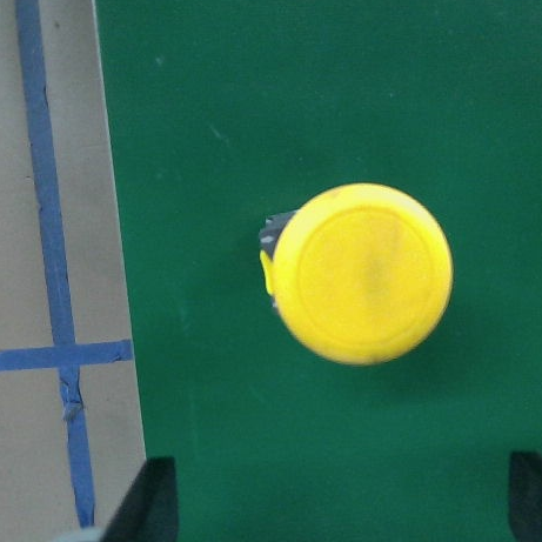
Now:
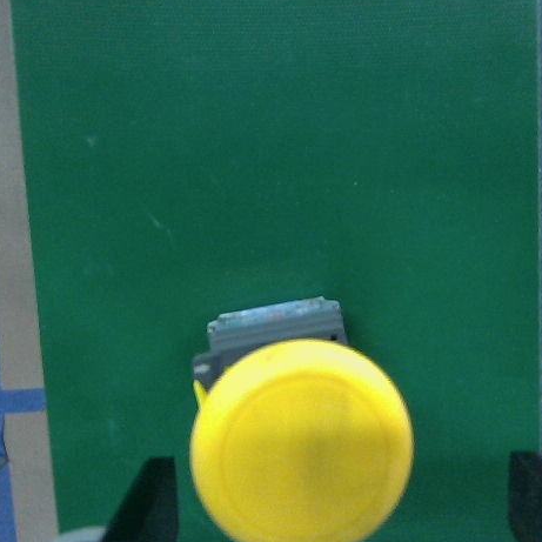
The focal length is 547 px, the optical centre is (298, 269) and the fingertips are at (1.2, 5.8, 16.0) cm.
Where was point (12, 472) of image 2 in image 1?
[87, 416]
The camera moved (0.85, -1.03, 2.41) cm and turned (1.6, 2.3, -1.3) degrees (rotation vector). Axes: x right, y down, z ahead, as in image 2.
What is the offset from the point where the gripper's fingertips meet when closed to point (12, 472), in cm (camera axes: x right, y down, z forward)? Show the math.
In image 1: (87, 416)
Lens distortion: small
Corrected for the turn = (87, 416) rotated by (-1.6, -2.3, 1.3) degrees = (56, 430)
Shift in x = 56 - 12 = 44 px
Pixels from centre = 56 - 298 = -242 px
Depth = (focal length × move right - pixels from centre × move ahead) / shift = (547 × 0.85 - (-242) × 2.41) / 44 = (464.95 - (-583.22)) / 44 = 1048.17 / 44 = 23.8 cm
Right of the camera = (x - centre x) × depth / focal length = (12 - 298) × 23.8 / 547 = -12.4 cm
Down from the camera = (y - centre y) × depth / focal length = (472 - 269) × 23.8 / 547 = 8.8 cm
From the fingertips = (right, down, depth) - fingertips = (-12.4, 8.8, 23.8) - (1.2, 5.8, 16.0) = (-13.6, 3.0, 7.8) cm
Would the fingertips close on that exact spot? no
